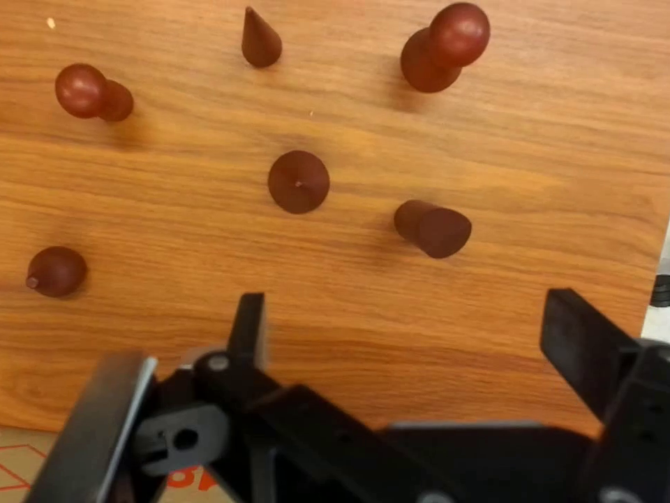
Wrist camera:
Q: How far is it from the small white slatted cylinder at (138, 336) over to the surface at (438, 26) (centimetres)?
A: Not in view
